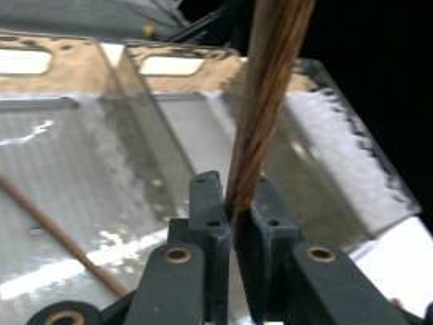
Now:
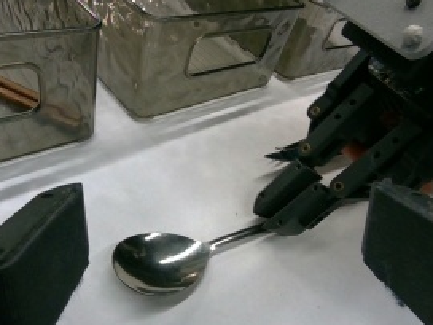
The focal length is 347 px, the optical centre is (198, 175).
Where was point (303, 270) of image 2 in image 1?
out of view
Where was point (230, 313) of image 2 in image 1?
out of view
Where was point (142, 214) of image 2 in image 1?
out of view
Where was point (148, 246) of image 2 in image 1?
out of view
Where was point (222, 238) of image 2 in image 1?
out of view
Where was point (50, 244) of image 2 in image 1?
on the gripper
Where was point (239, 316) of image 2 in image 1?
out of view
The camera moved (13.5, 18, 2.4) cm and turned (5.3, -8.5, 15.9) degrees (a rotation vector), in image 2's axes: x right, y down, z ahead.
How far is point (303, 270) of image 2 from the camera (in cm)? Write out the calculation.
In image 1: out of view, so can't triangulate
Estimated depth ≈ 19.4 cm
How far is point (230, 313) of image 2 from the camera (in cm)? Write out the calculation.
In image 1: out of view, so can't triangulate
Estimated depth ≈ 16.7 cm
